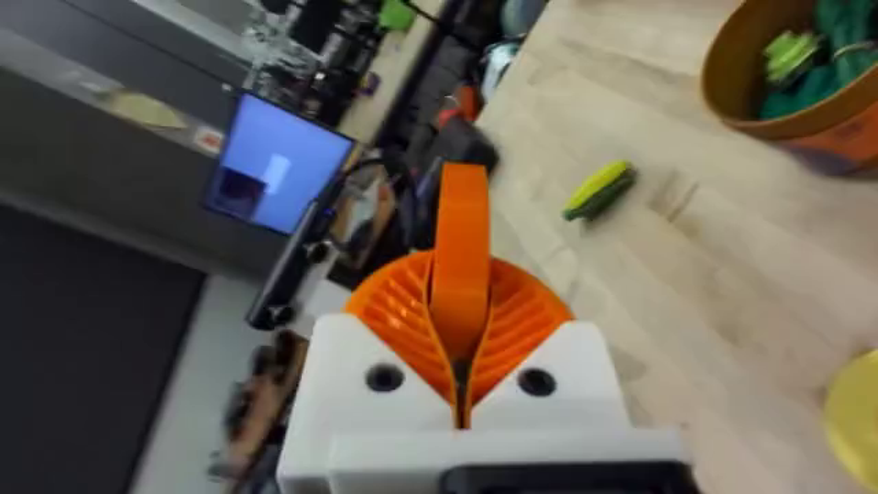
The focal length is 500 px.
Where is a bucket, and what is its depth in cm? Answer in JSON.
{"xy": [796, 69], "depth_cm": 37.5}
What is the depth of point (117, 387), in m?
2.472
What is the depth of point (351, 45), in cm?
389.9
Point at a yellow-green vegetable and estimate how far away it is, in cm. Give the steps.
Pixel: (596, 185)
Edges: (571, 220), (628, 162)
Apparent size = √((628 − 571)² + (220 − 162)²) = 81 px
Real size ≈ 8.8 cm
Depth = focal length × real size ÷ apparent size = 500 × 8.8 ÷ 81 = 54.3 cm
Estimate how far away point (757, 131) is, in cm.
33.1
